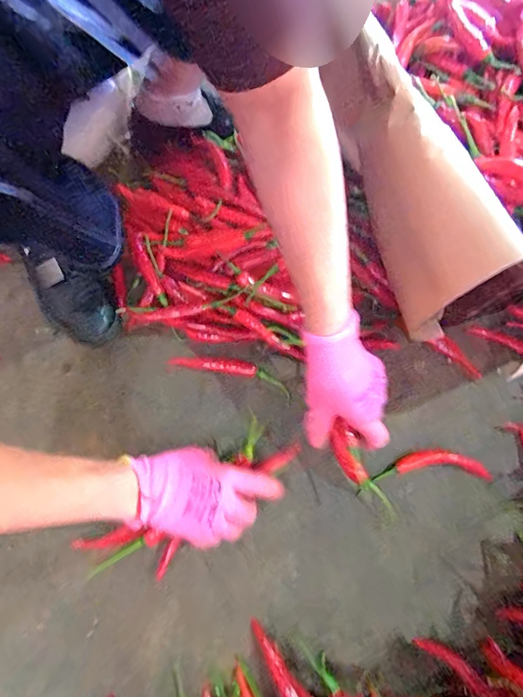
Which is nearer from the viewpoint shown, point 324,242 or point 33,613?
point 324,242

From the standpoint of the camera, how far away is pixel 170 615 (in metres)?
0.445

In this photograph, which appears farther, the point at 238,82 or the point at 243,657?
the point at 243,657

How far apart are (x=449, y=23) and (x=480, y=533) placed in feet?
1.964

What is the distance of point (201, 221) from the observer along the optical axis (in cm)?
55.7

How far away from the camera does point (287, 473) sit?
0.487 m

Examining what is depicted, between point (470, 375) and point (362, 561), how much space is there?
0.265 m

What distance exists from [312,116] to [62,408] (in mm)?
444

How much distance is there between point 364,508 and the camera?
0.469 metres

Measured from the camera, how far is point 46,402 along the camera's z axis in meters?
0.518

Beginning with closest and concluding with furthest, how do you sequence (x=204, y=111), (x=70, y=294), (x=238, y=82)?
(x=238, y=82) → (x=70, y=294) → (x=204, y=111)

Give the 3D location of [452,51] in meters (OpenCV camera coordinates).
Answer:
(0.225, -0.351, 0.469)

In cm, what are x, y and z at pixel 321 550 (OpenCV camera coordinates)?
(6.9, 23.4, 46.0)

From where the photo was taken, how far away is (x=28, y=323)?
1.854ft

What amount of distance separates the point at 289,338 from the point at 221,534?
0.813 ft

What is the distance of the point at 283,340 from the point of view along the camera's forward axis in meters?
0.524

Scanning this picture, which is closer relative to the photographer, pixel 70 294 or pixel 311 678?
pixel 311 678

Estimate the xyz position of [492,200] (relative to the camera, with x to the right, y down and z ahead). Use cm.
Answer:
(20.6, -13.3, 35.5)

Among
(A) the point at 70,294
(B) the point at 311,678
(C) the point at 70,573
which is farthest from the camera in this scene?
(A) the point at 70,294

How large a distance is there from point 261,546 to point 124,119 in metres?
0.634

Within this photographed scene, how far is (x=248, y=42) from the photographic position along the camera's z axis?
0.288 m

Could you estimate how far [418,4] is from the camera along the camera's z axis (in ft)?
1.683

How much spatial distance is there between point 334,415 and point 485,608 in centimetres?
26.4
